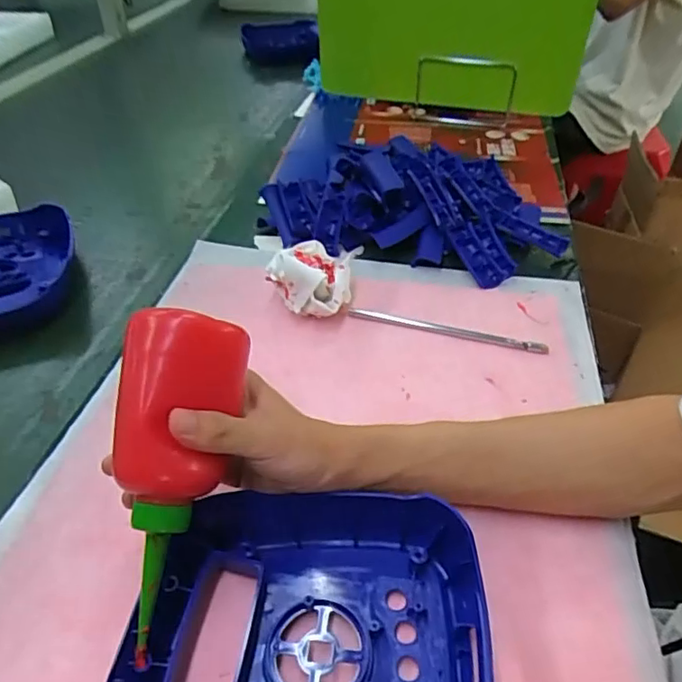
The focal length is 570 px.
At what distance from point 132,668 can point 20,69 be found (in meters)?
1.087

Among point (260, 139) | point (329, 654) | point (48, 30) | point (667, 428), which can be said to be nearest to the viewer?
point (329, 654)

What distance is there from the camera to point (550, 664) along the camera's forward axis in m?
0.299

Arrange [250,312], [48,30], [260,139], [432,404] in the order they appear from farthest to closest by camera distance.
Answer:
[48,30]
[260,139]
[250,312]
[432,404]

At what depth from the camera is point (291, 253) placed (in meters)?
0.508

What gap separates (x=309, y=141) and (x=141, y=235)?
1.017 feet

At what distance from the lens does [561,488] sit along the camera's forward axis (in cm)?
34.9

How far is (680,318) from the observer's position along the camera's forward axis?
105.9cm

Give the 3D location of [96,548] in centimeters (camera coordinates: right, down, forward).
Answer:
(-15.3, 12.9, 35.3)

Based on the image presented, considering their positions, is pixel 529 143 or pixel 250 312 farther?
pixel 529 143

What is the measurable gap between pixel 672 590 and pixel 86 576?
0.492 metres

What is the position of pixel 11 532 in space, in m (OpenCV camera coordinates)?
(-0.209, 0.121, 0.359)

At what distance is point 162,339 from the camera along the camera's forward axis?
284 millimetres

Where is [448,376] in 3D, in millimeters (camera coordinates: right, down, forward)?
(90, 30, 473)

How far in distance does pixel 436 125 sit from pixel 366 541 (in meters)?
0.703

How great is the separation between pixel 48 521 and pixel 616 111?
1.473 meters

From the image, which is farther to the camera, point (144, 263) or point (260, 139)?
point (260, 139)

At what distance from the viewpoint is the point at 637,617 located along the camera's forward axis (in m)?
0.317

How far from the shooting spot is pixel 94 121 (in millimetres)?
1078

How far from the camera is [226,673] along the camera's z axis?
302 mm

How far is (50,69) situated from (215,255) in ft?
2.234

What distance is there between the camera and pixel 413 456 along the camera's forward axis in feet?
1.150

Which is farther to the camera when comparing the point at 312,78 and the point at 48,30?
the point at 48,30
